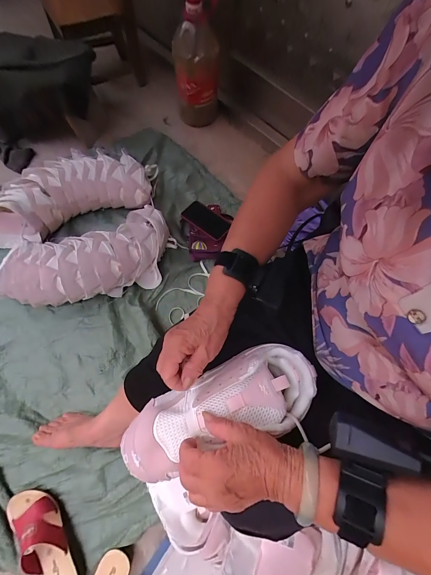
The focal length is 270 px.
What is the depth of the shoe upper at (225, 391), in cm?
35.4
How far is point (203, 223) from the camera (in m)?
0.85
